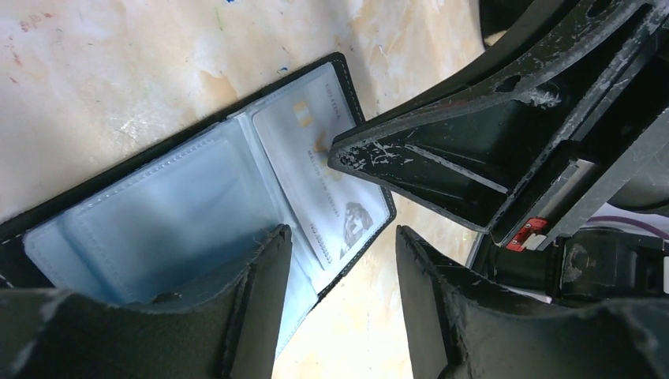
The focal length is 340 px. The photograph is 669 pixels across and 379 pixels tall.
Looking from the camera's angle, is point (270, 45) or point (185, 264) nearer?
point (185, 264)

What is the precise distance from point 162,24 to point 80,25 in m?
0.023

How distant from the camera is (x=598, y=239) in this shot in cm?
31.6

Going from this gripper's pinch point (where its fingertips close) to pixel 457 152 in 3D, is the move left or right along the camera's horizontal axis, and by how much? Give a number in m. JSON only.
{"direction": "right", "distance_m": 0.051}

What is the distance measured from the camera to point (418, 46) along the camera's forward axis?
9.68 inches

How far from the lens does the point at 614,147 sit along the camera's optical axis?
0.396 feet

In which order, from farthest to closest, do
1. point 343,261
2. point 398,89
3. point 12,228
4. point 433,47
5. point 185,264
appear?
point 433,47 > point 398,89 > point 343,261 > point 185,264 > point 12,228

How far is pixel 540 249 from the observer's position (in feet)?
0.479

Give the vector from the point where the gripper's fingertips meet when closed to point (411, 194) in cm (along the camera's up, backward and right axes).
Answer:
(1.7, -1.0, 3.3)

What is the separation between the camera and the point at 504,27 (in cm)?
33.3

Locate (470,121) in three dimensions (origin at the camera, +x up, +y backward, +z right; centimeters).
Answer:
(2.8, -13.9, 5.3)

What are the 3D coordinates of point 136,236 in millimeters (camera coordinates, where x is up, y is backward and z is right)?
(-15, -109, -66)

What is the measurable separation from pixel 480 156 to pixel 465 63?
0.675 feet

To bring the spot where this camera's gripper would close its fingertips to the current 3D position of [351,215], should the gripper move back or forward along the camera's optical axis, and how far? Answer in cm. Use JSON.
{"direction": "forward", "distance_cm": 4.6}

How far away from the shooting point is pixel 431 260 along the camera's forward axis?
0.335ft

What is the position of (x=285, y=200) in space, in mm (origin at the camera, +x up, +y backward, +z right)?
(-5, -157, -25)

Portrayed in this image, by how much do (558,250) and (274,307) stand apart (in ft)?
1.121

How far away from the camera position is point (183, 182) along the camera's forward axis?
0.119 metres

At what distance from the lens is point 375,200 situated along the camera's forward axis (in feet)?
0.702

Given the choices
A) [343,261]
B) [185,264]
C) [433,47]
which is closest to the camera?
[185,264]

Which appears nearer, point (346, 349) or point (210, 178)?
point (210, 178)

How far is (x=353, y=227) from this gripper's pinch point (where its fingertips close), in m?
0.049

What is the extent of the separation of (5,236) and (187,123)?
58 millimetres

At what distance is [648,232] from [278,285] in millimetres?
362

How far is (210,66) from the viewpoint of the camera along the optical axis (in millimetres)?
125

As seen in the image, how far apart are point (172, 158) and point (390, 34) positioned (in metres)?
0.160

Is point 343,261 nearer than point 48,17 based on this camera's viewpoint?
No
